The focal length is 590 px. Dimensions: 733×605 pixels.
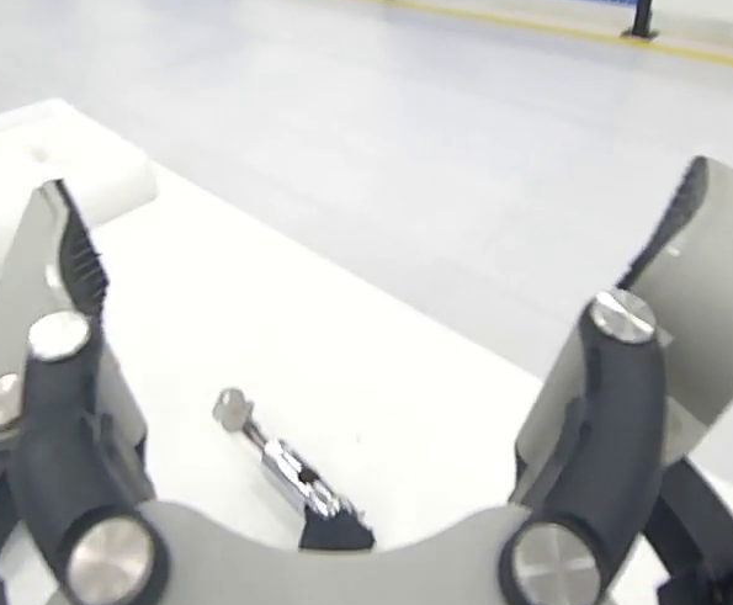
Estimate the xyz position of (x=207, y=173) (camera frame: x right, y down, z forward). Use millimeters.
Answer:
(-503, -378, 1741)

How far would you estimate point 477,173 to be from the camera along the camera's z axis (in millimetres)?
1680

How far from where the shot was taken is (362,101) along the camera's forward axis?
81.11 inches

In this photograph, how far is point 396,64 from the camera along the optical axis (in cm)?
231.6

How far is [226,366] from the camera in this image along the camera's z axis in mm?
393

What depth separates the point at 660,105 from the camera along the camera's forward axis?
193.2 cm

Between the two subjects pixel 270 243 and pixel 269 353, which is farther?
pixel 270 243

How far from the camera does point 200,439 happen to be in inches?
14.07

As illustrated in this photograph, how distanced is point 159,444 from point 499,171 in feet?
4.837

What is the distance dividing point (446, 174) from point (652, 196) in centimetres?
55.8

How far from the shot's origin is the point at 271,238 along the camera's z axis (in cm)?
48.1

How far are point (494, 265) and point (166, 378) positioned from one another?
3.555 feet

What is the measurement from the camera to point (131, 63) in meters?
2.431

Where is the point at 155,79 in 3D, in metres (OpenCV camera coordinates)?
(-0.903, -0.899, 2.292)

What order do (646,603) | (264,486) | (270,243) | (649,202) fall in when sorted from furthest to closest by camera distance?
(649,202) → (270,243) → (264,486) → (646,603)

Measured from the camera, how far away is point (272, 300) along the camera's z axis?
0.433 m

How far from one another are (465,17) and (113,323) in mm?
2807

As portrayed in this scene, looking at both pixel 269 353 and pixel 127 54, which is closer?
pixel 269 353

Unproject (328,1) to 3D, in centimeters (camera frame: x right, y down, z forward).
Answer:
(-25.0, -165.5, 305.0)

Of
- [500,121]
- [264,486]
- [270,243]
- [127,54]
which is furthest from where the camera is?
[127,54]

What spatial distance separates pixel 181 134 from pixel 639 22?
204.6cm

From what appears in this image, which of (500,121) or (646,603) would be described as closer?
(646,603)

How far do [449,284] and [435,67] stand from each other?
4.258 ft
